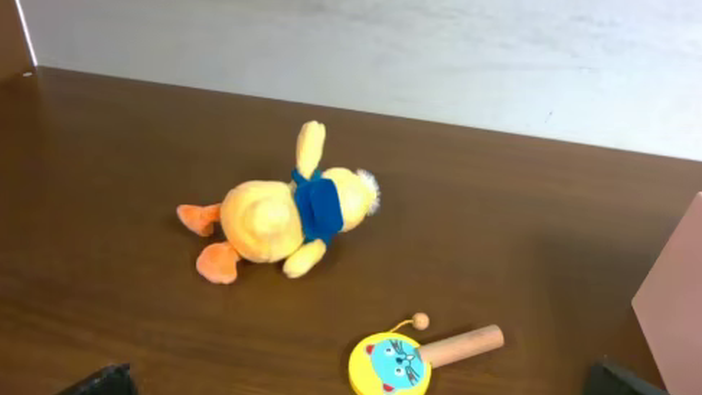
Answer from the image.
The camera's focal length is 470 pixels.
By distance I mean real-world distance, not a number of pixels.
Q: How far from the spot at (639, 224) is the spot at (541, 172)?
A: 0.115 meters.
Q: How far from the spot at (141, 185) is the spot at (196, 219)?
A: 0.107 meters.
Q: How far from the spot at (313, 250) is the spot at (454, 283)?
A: 0.112 meters.
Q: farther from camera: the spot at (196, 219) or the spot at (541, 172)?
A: The spot at (541, 172).
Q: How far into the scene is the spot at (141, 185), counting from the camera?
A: 0.441 meters.
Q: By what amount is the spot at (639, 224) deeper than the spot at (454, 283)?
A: 0.089 meters.
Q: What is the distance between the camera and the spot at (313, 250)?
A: 0.351 meters.
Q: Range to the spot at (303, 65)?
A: 0.610 meters.
